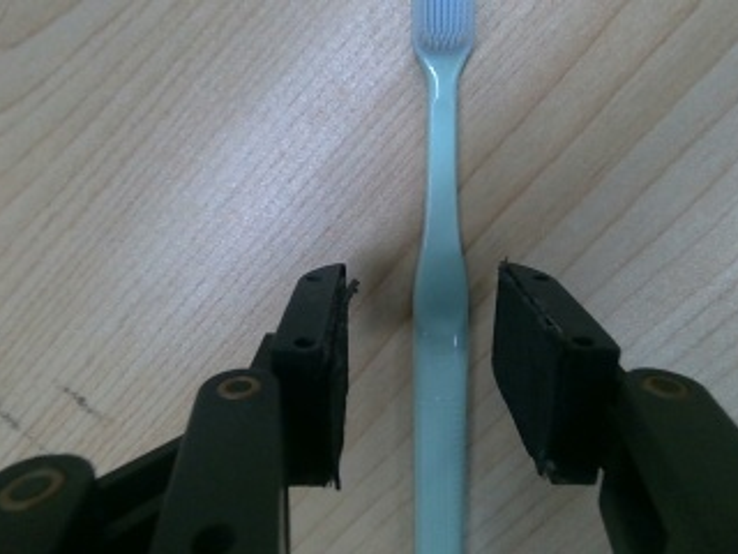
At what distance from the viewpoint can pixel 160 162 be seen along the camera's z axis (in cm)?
11.6

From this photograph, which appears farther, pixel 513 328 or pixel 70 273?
pixel 70 273

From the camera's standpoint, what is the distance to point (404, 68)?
4.18 inches

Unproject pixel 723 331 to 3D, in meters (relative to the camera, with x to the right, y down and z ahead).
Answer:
(0.081, 0.012, 0.113)

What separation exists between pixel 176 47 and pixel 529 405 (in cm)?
10.3

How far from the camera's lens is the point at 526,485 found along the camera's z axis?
0.13 m

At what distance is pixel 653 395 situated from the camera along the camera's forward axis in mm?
67

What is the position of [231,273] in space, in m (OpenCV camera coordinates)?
(-0.033, -0.001, 0.121)

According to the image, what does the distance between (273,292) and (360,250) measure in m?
0.02

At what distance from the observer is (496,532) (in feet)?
0.43

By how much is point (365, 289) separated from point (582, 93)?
0.208 feet

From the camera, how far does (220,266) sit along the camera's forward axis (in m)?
0.12

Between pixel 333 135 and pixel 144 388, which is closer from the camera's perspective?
pixel 333 135

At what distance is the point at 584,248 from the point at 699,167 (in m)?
0.03

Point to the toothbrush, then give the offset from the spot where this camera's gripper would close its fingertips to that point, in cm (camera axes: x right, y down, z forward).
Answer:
(441, 301), offset (0.6, -0.1, 0.1)

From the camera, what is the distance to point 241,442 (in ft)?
0.20

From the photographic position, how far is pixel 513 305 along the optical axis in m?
0.09
